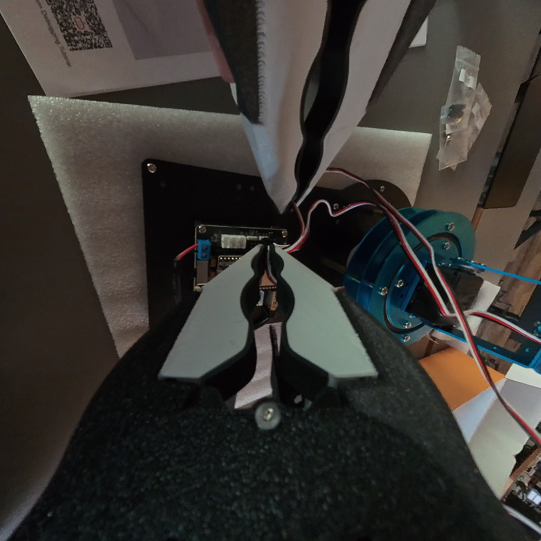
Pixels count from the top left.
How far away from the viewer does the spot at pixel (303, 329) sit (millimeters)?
78 mm
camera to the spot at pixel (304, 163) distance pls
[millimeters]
125 mm
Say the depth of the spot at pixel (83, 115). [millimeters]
126 mm
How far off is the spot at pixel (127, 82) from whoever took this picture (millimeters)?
130 mm
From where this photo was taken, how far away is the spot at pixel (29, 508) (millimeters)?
198 mm
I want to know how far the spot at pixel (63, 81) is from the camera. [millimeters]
120 mm
